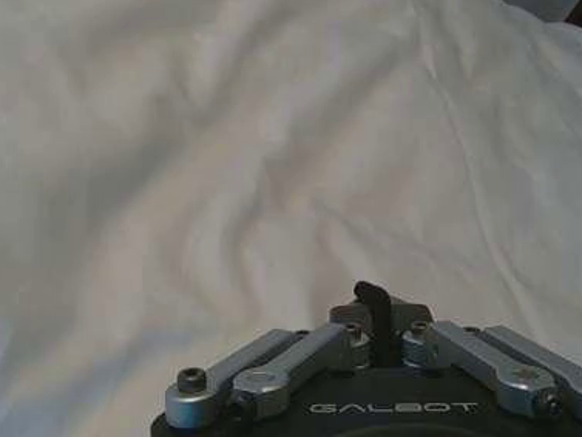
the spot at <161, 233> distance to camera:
270 millimeters.
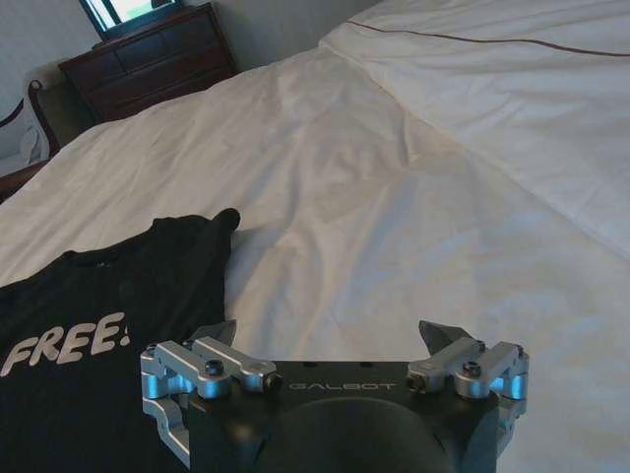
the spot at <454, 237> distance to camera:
404 millimeters.
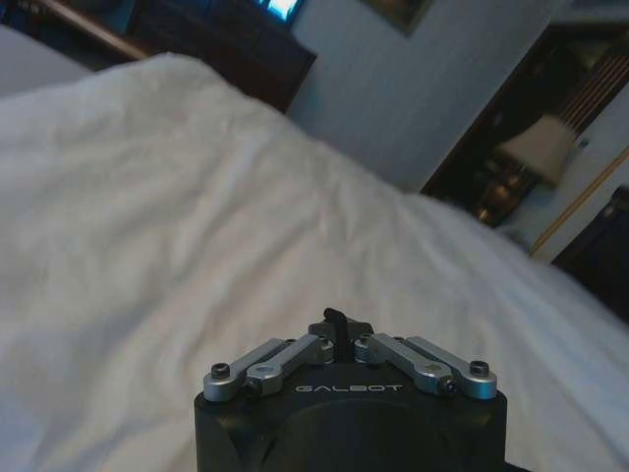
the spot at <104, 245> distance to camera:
360 millimeters.
